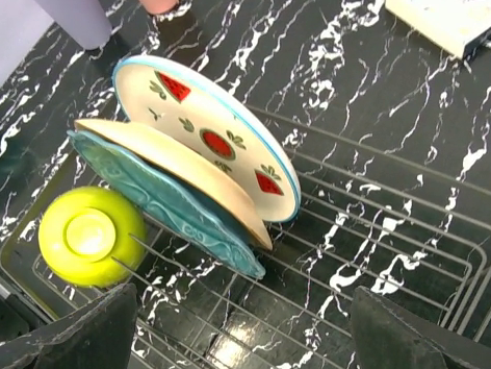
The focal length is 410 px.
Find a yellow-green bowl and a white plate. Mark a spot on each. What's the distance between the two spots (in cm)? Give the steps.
Yellow-green bowl: pixel (89, 224), depth ~ 39.1 cm
White plate: pixel (161, 94), depth ~ 36.1 cm
Offset across the image ~ 13.7 cm
Depth offset = 39.1 - 36.1 = 3.0 cm
Distance = sqrt(offset across the image**2 + depth offset**2) = sqrt(13.7**2 + 3.0**2) = 14.0 cm
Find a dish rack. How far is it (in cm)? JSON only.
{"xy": [242, 358], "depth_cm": 41.0}
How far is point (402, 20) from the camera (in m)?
0.496
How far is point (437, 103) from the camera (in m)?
0.444
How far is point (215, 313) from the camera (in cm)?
43.6
